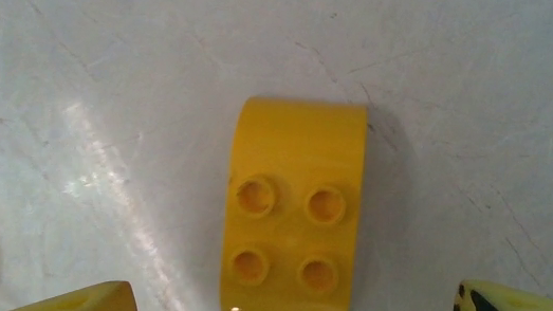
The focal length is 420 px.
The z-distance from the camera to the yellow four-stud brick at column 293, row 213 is 10 cm.
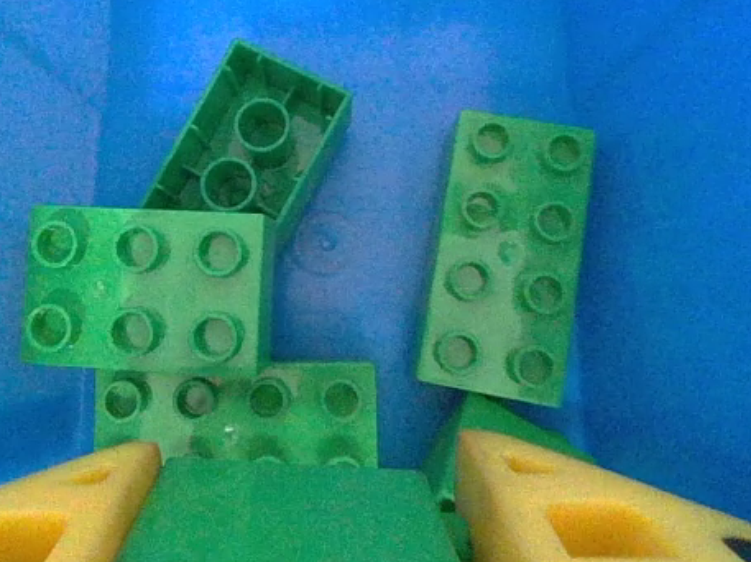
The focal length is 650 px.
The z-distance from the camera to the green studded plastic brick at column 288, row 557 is 7 cm.
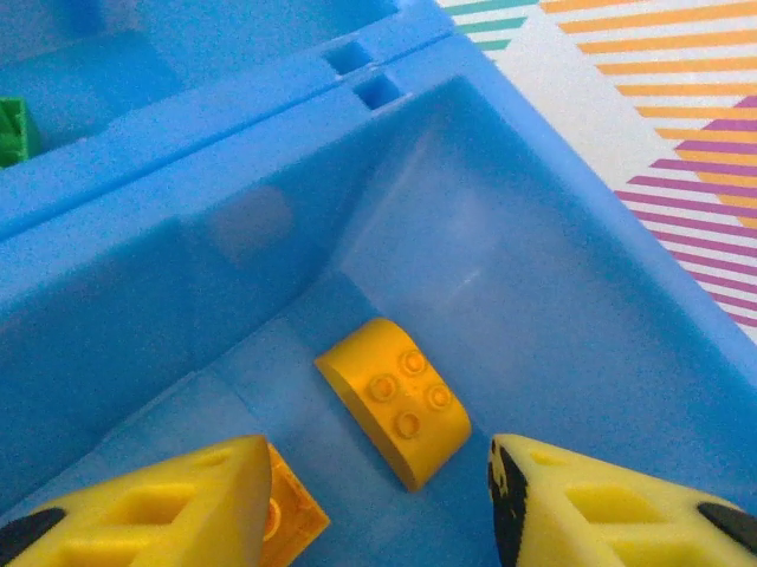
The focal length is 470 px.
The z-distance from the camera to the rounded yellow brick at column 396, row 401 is 17 cm.
